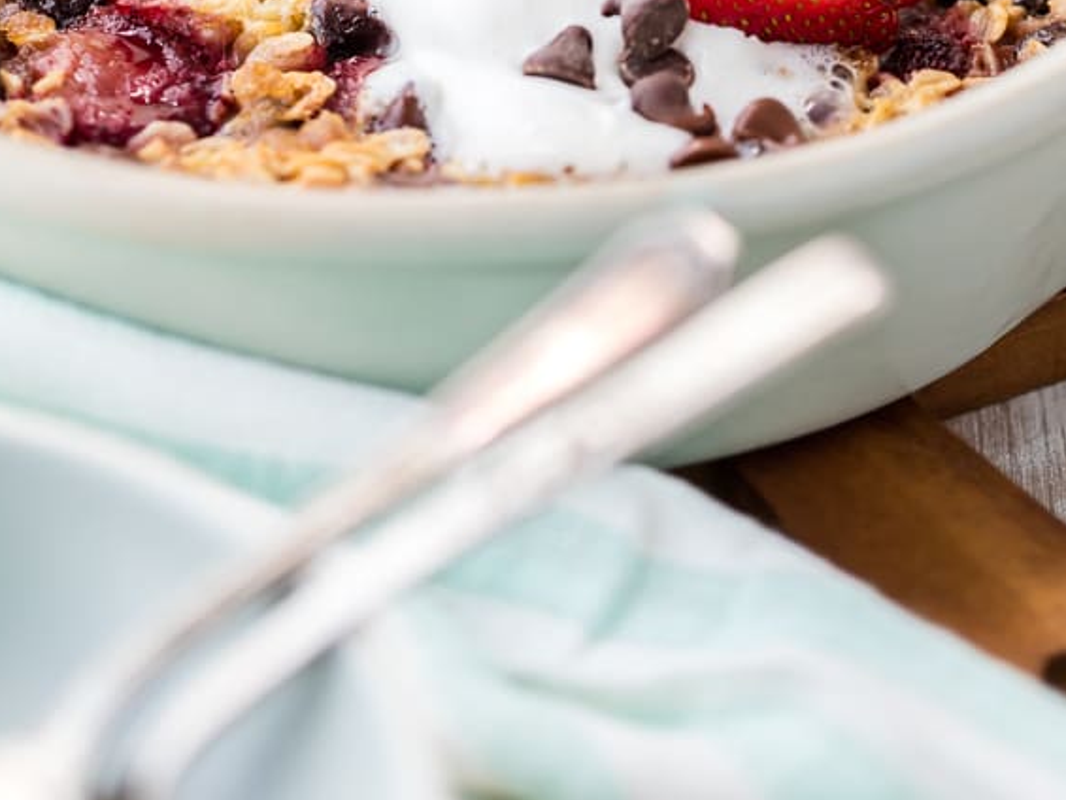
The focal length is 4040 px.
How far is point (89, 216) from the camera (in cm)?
49.9
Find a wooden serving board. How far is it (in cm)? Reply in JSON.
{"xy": [1014, 540], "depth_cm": 51.8}
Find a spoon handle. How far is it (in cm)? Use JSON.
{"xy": [442, 436], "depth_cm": 45.2}
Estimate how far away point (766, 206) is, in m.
0.499
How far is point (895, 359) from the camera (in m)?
0.533
